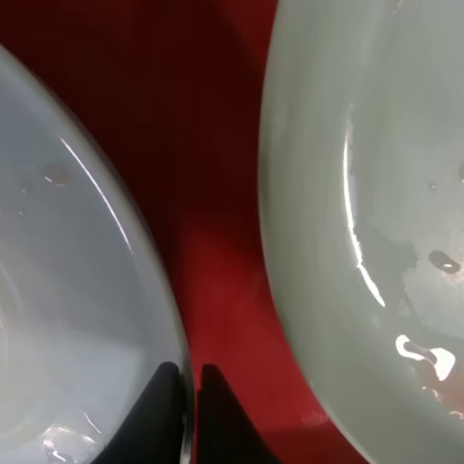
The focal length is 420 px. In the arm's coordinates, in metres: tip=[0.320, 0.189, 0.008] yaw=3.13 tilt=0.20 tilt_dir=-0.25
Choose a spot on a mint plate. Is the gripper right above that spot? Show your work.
Mint plate: at (449, 193)
Going straight down, the gripper lands at: (197, 345)
Error right in the image: about 0.048 m
Error up in the image: about 0.046 m
Image right, in the arm's axes = (cos(yaw), sin(yaw)) = (cos(3.13), sin(3.13)) = (-1.000, 0.012)
Image up, in the arm's axes = (-sin(yaw), cos(yaw)) = (-0.012, -1.000)
Move = error right * image right + error up * image up = 0.048 * (-1.000, 0.012) + 0.046 * (-0.012, -1.000) = (-0.049, -0.045) m
Goal = tip + move = (0.320, 0.189) + (-0.049, -0.045) = (0.271, 0.144) m
Distance to move = sqrt((-0.049)^2 + (-0.045)^2) = 0.067 m
Lined up (within 0.02 m)? 0.067 >= 0.02, so no
